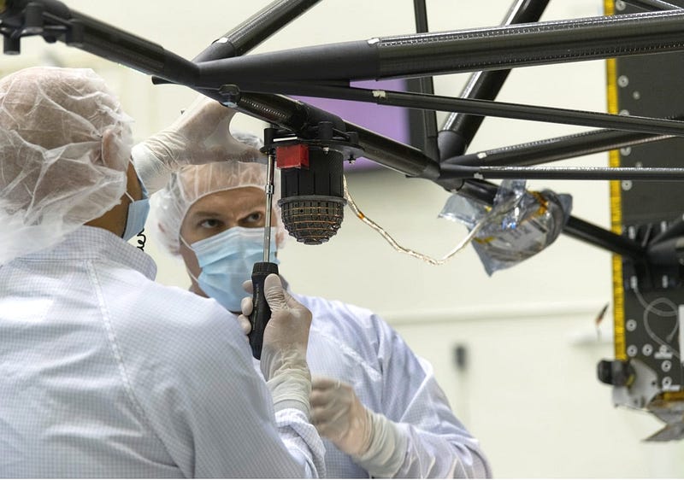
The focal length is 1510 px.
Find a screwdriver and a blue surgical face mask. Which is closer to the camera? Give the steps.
Screwdriver: pixel (263, 272), depth ≈ 178.1 cm
Blue surgical face mask: pixel (229, 262), depth ≈ 235.2 cm
Compare the depths: 178.1 < 235.2
Answer: screwdriver
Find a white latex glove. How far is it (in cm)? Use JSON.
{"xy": [283, 345], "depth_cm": 185.7}
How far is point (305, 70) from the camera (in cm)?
152.4
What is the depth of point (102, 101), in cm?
183.5
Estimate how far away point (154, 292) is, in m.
1.760
